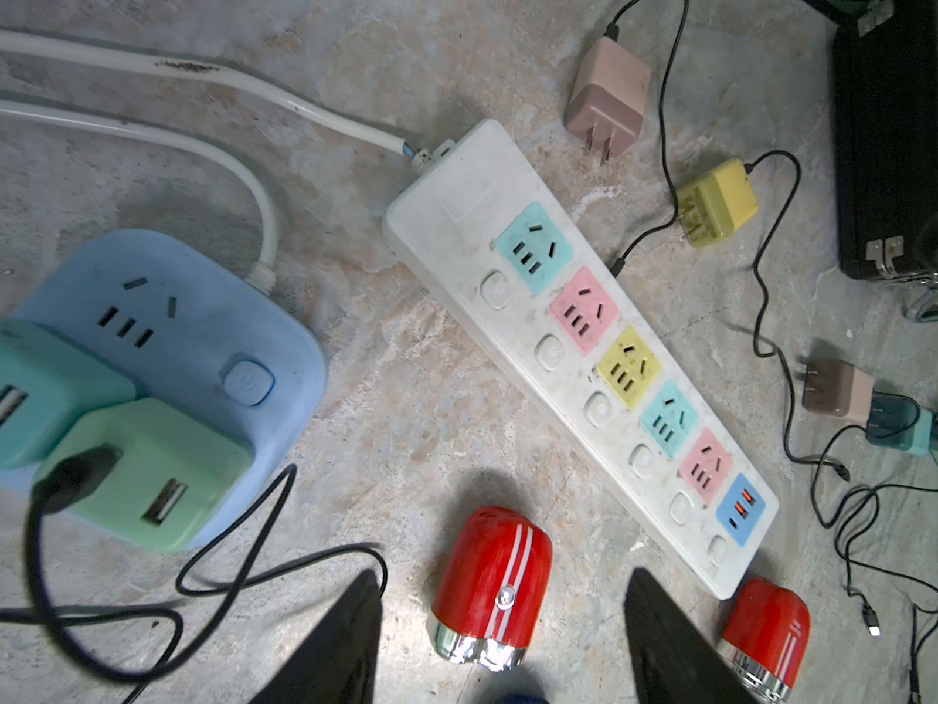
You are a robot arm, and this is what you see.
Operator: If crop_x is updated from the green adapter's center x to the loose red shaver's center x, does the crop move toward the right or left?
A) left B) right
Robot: B
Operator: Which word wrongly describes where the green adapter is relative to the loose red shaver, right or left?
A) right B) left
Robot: A
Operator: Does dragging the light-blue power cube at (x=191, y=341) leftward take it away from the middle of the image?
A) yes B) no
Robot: A
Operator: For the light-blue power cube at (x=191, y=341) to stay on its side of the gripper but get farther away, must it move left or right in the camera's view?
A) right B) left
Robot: B
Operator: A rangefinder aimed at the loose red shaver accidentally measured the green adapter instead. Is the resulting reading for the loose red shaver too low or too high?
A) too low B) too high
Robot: A
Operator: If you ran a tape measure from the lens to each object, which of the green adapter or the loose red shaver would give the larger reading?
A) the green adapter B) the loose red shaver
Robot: B
